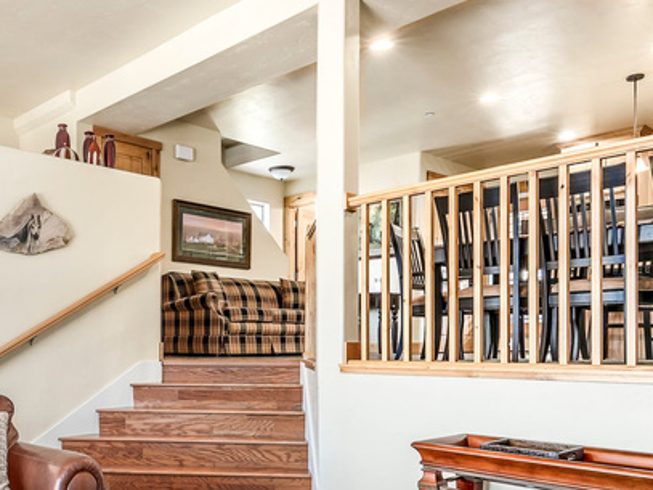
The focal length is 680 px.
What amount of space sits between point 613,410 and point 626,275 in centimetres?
55

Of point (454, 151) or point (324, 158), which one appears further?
point (454, 151)

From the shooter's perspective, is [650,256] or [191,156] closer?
[650,256]

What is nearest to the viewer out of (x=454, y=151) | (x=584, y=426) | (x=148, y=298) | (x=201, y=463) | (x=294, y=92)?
(x=584, y=426)

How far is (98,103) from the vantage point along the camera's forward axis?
5473 mm

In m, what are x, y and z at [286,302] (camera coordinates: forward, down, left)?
(6.39, 0.56, 0.41)

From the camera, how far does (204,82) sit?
5.07m

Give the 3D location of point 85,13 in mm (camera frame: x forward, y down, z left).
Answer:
(4476, -1509, 1603)

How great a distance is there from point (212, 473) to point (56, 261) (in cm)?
177

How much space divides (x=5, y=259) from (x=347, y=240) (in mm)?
2134

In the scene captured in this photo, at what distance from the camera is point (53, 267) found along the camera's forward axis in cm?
432

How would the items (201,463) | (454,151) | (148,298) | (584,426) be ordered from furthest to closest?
1. (454,151)
2. (148,298)
3. (201,463)
4. (584,426)

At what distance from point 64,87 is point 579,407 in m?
4.65

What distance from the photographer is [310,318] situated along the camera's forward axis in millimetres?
4587

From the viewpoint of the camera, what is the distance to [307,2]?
13.8 ft

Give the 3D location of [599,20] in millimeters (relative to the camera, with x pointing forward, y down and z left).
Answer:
(5298, -1416, -1684)

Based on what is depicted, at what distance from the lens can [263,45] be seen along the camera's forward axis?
4620 millimetres

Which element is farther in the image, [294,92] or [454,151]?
[454,151]

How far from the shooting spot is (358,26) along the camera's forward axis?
418 cm

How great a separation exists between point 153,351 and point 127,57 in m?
2.23

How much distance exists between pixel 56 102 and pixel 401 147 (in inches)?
153

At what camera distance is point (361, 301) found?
152 inches

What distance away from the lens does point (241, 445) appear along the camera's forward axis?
13.0ft
